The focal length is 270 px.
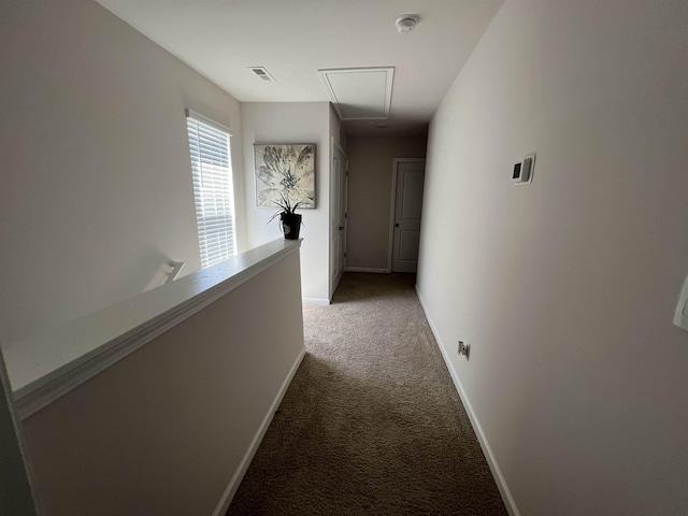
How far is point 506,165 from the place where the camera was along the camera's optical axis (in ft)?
4.51

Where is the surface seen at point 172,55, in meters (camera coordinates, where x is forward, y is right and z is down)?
(2.12, -1.32, -1.56)

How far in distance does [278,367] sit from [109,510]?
1.19 m

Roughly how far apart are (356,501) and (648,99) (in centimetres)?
173

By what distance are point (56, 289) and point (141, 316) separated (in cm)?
112

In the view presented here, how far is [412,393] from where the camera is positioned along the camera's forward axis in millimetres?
1939

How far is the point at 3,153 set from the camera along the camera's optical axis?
118 cm

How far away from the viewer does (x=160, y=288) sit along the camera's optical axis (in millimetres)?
976

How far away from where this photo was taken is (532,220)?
1.12 metres

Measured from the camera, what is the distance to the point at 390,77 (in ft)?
7.76

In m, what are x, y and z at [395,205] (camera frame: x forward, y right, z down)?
(4.82, 0.90, -0.92)

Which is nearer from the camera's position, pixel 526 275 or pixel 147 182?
pixel 526 275

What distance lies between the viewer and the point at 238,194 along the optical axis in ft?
10.6

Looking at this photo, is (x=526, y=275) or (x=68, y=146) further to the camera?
(x=68, y=146)

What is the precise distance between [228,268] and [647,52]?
4.91ft

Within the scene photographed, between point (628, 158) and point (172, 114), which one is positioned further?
point (172, 114)

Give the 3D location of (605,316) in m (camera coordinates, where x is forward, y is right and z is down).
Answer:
(0.74, 0.71, 0.16)

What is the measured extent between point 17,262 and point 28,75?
0.85 metres

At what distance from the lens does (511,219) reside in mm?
1302

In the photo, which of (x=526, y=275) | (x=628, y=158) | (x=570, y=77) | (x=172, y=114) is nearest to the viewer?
(x=628, y=158)

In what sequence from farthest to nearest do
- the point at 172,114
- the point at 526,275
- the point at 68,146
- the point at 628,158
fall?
the point at 172,114 > the point at 68,146 > the point at 526,275 > the point at 628,158

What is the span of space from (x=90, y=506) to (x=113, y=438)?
129 mm

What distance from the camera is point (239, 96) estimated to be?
300cm
